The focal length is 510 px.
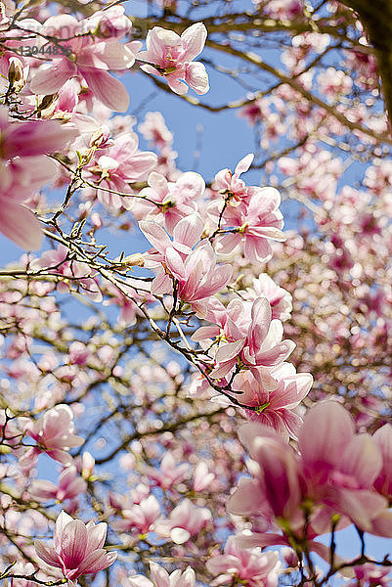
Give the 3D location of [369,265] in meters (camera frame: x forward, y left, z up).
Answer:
(4.48, -1.52, 0.24)

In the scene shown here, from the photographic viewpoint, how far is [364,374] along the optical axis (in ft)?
11.7

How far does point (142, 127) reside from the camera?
423cm

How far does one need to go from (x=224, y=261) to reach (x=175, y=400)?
768 millimetres

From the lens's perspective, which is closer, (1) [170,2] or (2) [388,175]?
(1) [170,2]

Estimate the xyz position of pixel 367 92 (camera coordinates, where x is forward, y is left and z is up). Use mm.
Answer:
(2975, -998, 1172)

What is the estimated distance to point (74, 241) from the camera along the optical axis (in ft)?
3.71

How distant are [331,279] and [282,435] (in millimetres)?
2650

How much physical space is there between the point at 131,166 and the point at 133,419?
167 cm

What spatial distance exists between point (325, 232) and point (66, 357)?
2223 mm

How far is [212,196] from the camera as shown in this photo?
3168 mm

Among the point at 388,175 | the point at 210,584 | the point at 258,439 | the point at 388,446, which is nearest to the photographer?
the point at 258,439

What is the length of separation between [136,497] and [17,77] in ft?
4.98

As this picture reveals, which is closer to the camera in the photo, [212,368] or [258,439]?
[258,439]

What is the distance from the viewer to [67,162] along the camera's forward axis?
146 centimetres

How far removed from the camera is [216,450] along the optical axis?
15.8 ft

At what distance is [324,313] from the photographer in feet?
10.2

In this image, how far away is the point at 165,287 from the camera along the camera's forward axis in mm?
1049

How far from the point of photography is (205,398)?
2744 millimetres

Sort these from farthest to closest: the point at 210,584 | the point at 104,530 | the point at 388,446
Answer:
the point at 210,584
the point at 104,530
the point at 388,446

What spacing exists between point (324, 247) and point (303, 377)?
2.72 metres

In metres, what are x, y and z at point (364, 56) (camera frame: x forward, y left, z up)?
(3.10, -1.02, 1.44)
